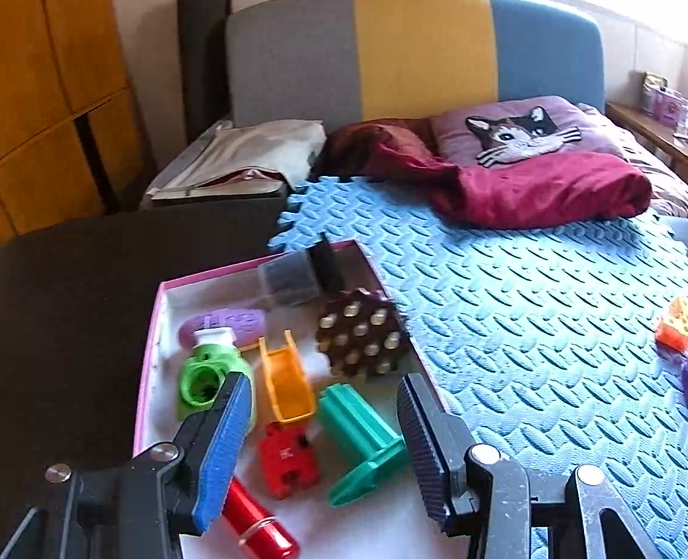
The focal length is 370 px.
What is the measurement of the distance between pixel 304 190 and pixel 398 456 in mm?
391

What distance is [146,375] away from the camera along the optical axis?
233 mm

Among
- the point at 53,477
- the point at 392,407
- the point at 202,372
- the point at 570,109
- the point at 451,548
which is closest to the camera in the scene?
the point at 53,477

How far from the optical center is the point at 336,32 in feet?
2.766

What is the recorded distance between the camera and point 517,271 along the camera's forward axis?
34.0cm

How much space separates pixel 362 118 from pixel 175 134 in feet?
2.668

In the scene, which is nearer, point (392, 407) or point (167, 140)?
point (392, 407)

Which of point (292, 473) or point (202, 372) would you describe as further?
point (202, 372)

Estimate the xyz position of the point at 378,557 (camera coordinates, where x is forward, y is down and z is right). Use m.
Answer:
(0.161, 0.152, 0.021)

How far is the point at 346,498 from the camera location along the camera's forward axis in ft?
0.591

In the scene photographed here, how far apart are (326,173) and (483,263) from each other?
0.498 metres

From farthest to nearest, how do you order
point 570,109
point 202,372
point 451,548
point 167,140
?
point 167,140, point 570,109, point 202,372, point 451,548

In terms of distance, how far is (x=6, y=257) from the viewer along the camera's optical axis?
1.690ft

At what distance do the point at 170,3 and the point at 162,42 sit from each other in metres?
0.156

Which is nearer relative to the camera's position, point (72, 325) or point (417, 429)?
point (417, 429)

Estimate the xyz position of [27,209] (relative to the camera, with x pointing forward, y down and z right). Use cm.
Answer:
(71.2, -19.3, -84.3)

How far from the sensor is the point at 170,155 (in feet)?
4.396

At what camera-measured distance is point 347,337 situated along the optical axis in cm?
23.5

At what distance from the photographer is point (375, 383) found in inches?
9.99

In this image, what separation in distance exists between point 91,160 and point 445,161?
1081 millimetres

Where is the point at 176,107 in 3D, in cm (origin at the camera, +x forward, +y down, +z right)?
(122.4, -66.9, -63.8)

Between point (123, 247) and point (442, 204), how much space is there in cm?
43.5

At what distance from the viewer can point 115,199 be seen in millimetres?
1085
